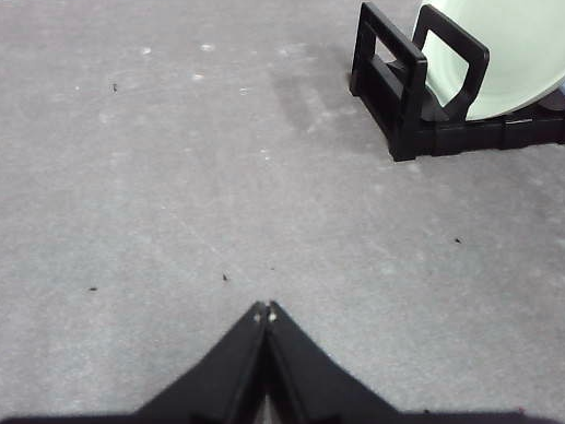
1. Need depth of the green plate near (525, 32) from the camera. Measure in mm.
376
2. How long would a straight line from the green plate near (525, 32) to the surface at (387, 163) be, in mm?
140
3. Find the distance between the surface at (332, 32) and the camera. Measure in mm.
563
4. Quick check: how far is the surface at (91, 179) from the surface at (302, 154), in mm?
152
